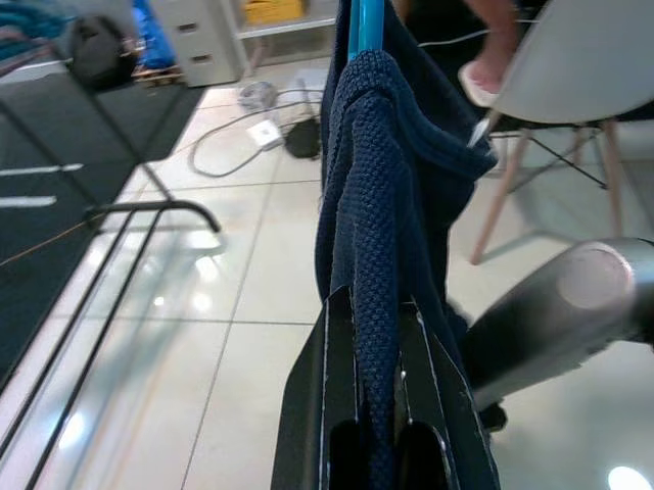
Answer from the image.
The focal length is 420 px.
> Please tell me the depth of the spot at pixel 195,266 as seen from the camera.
122.2 centimeters
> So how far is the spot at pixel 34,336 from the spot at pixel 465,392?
134.9 centimeters
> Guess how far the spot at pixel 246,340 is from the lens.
103.5 centimeters
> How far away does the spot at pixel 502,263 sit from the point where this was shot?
107.1 centimeters
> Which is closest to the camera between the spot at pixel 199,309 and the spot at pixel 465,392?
the spot at pixel 465,392
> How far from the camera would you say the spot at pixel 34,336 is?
111.3 centimeters
